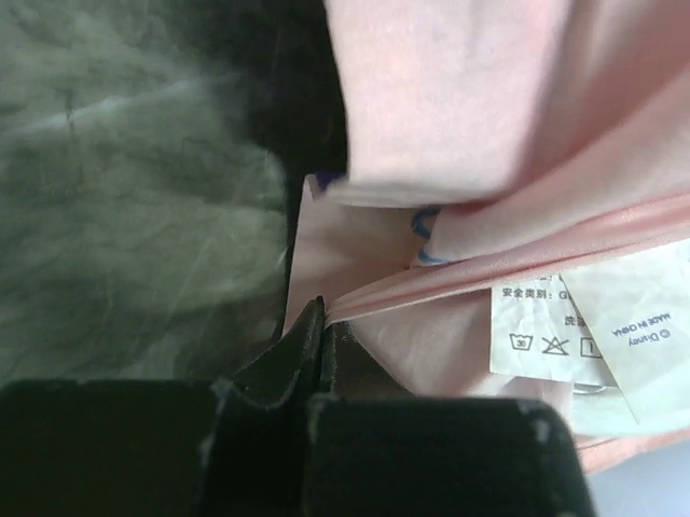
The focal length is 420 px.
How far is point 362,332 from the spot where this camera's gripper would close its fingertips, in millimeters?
15

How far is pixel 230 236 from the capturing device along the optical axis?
0.14m

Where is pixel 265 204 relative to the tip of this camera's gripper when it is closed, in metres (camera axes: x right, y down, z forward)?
(-0.023, -0.039, 0.006)

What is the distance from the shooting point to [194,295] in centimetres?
13.9

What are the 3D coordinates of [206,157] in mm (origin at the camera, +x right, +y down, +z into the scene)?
(-43, -32, 131)

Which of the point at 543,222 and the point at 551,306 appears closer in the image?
the point at 543,222

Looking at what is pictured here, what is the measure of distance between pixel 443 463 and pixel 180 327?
123 millimetres

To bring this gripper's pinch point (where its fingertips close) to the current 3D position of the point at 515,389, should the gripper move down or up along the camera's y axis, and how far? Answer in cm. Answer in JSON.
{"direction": "down", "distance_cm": 2.8}

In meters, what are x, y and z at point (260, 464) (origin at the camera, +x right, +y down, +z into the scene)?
(-0.011, 0.026, 0.054)

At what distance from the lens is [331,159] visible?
18.0 cm

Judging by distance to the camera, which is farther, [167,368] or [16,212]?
[167,368]

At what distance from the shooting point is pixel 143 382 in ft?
0.11

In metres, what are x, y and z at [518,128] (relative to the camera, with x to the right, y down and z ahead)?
(0.046, -0.035, 0.111)

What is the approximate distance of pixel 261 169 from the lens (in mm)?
150

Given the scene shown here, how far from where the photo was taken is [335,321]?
12.3cm

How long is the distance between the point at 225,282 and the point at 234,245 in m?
0.01

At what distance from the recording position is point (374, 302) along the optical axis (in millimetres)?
126

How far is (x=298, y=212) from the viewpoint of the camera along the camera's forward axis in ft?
0.56

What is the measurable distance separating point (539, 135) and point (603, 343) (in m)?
0.07

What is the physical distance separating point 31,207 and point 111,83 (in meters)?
0.04

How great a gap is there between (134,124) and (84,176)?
0.02m

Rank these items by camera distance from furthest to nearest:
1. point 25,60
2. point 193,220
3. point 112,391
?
point 193,220
point 25,60
point 112,391

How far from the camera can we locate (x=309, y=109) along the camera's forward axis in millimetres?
163

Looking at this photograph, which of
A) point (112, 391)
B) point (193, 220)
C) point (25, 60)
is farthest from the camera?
point (193, 220)

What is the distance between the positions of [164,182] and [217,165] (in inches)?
0.75

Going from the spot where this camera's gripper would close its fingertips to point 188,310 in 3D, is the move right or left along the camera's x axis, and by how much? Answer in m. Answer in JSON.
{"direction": "left", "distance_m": 0.045}
